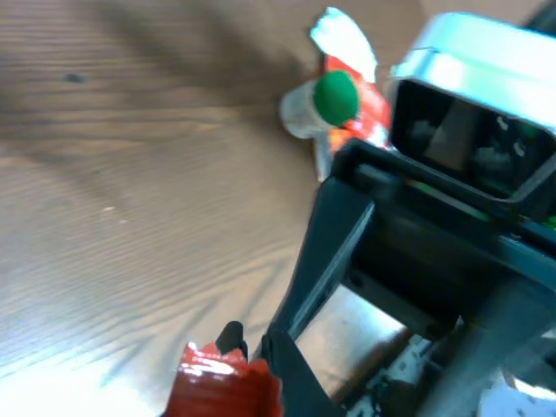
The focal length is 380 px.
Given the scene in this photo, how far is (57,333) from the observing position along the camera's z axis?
29.8 cm

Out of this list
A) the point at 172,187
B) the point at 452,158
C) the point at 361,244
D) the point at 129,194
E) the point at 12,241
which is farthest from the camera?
the point at 172,187

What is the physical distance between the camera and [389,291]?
6.63 inches

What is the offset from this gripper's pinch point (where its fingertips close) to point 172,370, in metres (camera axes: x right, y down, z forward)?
(-0.096, 0.124, 0.264)

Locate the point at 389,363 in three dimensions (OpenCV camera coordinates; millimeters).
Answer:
(162, 226, 562)

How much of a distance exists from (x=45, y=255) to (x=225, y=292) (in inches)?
7.24

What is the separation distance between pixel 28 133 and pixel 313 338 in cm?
39.1

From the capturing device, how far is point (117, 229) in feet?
1.128

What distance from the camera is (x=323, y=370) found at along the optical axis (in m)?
0.492

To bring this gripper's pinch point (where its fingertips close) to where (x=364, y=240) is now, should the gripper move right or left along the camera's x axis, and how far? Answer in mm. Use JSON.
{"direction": "right", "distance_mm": 44}

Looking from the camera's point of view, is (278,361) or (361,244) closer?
(278,361)

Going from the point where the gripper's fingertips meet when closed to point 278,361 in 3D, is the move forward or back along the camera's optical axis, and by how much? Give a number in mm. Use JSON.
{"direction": "back", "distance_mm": 23}

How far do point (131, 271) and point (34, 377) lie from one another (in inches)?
4.43

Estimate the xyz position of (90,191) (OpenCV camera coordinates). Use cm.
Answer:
(-17.2, -1.6, 33.2)

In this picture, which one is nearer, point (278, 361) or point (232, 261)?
point (278, 361)

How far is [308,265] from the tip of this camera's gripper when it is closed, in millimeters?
46

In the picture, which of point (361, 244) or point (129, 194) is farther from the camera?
point (129, 194)

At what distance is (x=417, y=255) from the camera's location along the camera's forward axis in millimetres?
150

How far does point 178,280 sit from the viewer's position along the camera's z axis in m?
0.378

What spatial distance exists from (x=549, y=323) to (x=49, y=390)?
0.335m

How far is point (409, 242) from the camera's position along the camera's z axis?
14.9 cm

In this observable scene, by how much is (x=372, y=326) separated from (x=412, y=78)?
523 mm

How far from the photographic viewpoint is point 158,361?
0.351m

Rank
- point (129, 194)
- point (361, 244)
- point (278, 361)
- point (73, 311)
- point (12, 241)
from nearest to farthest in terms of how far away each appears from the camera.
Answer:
point (278, 361)
point (361, 244)
point (12, 241)
point (73, 311)
point (129, 194)

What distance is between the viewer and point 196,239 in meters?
0.398

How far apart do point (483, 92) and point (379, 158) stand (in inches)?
2.57

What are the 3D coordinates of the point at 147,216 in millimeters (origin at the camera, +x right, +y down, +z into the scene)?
(-130, 7, 366)
